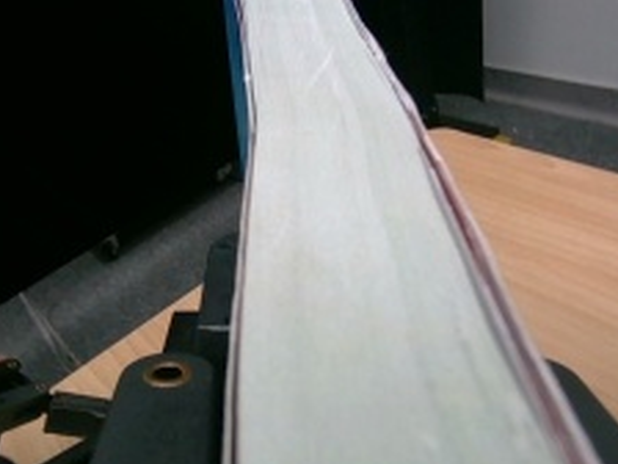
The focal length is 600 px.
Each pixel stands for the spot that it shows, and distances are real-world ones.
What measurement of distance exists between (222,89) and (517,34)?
30.42 inches

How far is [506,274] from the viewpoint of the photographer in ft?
1.314

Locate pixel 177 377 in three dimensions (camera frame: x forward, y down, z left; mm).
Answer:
(74, 18, 16)

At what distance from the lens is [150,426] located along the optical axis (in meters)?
0.063

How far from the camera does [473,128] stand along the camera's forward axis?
1.666 m

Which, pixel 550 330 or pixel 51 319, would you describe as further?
pixel 51 319

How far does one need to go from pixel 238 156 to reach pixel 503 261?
1.328m

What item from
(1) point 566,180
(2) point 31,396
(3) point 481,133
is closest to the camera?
(2) point 31,396

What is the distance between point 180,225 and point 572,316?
53.44 inches

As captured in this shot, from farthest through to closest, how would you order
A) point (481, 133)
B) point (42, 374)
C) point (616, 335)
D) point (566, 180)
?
point (481, 133), point (42, 374), point (566, 180), point (616, 335)

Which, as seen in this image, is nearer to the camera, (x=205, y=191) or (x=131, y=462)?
(x=131, y=462)

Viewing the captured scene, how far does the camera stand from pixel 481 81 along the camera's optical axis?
61.24 inches

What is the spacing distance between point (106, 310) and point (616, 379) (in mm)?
1267

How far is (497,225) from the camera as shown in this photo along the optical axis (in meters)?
0.439

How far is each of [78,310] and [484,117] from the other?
1.196m

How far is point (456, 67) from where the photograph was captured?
1526mm

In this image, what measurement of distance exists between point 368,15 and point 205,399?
1526mm

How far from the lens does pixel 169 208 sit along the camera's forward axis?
1.587 meters

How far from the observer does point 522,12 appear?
154.9 cm

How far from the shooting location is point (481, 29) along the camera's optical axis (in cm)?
147.6

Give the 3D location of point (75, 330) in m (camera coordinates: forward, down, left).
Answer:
(1.370, 0.231, 0.550)

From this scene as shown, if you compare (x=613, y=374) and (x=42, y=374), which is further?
(x=42, y=374)

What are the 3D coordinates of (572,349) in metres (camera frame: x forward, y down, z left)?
(0.344, 0.065, -0.145)
